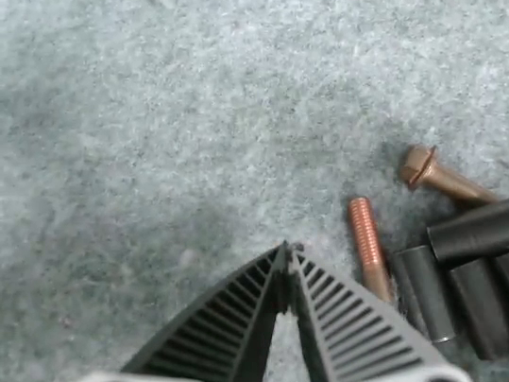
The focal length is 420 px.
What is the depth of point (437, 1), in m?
0.202
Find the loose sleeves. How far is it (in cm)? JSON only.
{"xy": [477, 230], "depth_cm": 15.4}
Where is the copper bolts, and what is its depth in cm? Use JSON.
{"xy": [369, 249], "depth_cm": 16.2}
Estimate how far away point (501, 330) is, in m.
0.149
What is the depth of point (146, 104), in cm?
18.7
